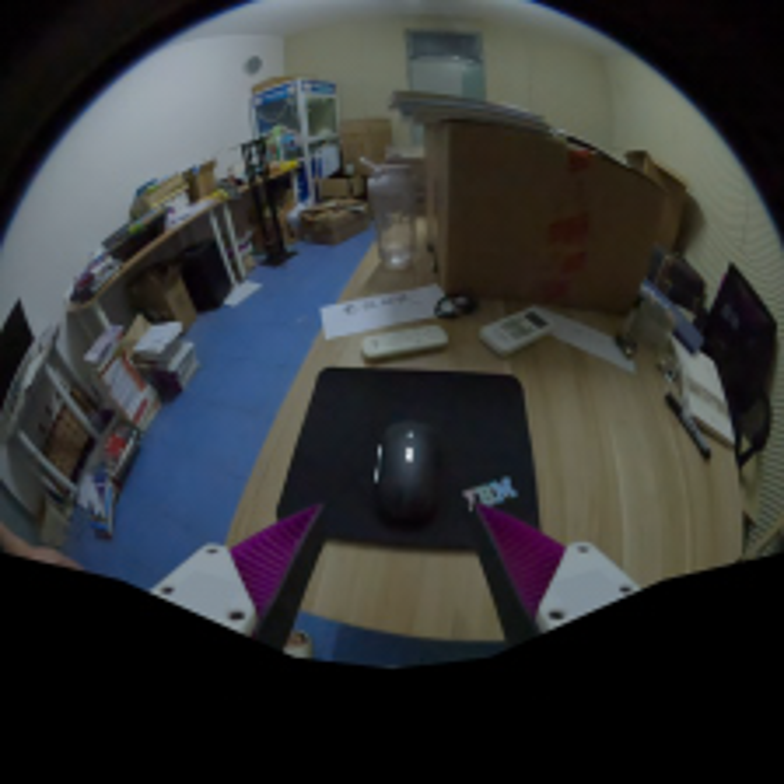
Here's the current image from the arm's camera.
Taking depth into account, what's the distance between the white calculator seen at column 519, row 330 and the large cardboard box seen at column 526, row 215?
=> approximately 18.1 cm
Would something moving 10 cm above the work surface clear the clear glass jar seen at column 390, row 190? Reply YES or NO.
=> NO
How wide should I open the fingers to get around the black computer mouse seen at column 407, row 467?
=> approximately 5.8 cm
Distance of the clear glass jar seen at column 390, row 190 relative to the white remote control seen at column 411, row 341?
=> approximately 28.2 cm
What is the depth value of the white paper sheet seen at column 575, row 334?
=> approximately 44.2 cm
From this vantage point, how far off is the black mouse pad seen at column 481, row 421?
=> approximately 33.5 cm
